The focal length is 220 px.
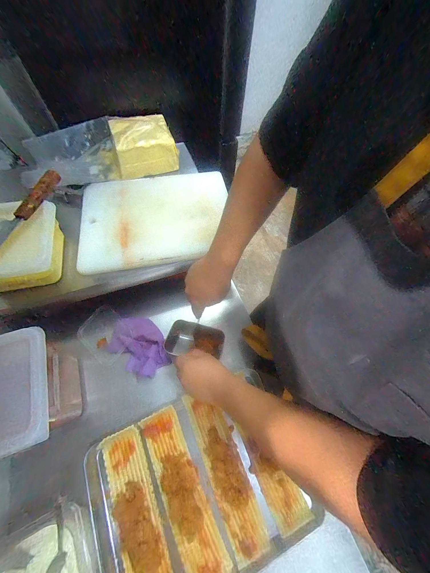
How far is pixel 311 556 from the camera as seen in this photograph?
0.444 metres

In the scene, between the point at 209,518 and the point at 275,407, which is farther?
the point at 209,518

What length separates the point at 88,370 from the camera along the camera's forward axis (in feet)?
1.738

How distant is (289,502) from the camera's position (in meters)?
0.429

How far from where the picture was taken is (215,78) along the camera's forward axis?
2.000 feet

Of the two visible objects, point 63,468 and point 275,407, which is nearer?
point 275,407

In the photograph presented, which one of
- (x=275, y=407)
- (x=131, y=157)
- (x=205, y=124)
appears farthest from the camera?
(x=205, y=124)

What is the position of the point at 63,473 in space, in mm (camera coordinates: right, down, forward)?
(-301, 371, 434)

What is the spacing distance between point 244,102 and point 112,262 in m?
0.721

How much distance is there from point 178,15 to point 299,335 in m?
0.570

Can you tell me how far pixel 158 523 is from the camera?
416mm

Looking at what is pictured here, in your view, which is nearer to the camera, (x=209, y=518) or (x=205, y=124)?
(x=209, y=518)

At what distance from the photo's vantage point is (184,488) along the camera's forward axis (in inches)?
16.81

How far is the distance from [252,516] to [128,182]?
834mm

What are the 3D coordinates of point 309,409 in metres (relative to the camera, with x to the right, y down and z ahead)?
(0.131, 0.172, 0.305)

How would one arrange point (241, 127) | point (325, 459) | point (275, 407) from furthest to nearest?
point (241, 127), point (275, 407), point (325, 459)

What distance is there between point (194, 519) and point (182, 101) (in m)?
0.989

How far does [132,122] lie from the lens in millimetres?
612

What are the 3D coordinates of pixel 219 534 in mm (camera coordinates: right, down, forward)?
(8, 469, 413)

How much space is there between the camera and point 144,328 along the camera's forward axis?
0.550 metres

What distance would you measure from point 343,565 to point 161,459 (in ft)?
1.348

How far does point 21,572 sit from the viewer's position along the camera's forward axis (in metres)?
0.350

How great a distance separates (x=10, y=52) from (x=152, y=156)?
1.049 ft
